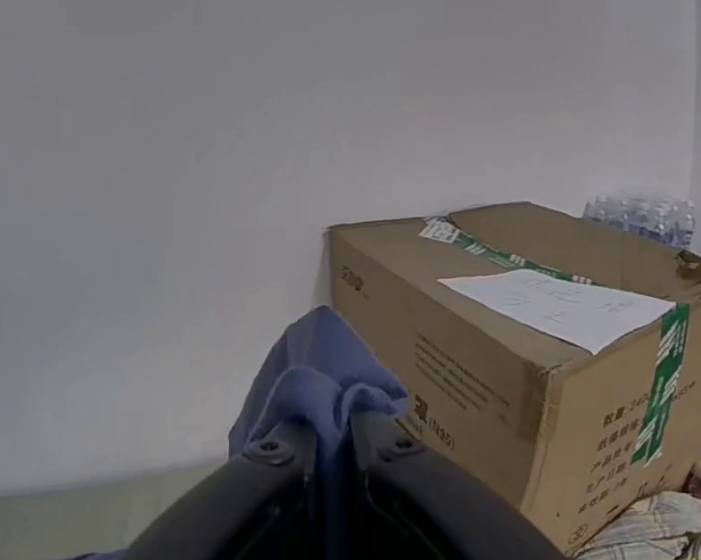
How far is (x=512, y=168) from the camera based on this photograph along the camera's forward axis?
116.4cm

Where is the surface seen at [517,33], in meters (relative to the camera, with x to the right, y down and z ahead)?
(0.396, -0.562, 1.041)

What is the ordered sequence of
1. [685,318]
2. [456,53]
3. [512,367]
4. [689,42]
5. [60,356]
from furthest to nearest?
[689,42]
[456,53]
[60,356]
[685,318]
[512,367]

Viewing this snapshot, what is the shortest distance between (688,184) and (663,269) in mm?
1156

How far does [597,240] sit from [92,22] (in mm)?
1002

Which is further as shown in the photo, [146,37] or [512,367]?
[146,37]

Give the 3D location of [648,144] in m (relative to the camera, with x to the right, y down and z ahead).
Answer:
(0.954, -0.400, 1.394)

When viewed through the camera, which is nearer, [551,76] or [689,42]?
[551,76]

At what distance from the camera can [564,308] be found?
646 mm

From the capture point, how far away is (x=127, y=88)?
766 millimetres

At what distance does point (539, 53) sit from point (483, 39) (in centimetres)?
17.9

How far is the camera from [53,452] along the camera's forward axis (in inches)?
36.40

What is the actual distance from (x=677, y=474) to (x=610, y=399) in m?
0.43

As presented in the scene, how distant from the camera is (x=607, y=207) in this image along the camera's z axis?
139.0 centimetres

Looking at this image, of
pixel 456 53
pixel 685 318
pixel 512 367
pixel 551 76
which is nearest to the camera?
pixel 512 367

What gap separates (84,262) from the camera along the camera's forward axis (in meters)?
0.84

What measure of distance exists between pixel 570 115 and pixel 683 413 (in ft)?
2.66

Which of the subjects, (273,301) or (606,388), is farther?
(273,301)

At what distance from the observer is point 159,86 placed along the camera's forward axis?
30.96 inches

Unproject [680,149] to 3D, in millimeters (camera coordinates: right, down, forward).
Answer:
(1155, -413, 1489)

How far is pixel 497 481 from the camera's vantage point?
24.64 inches

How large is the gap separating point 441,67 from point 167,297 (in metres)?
0.73

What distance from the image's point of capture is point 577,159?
1256 mm
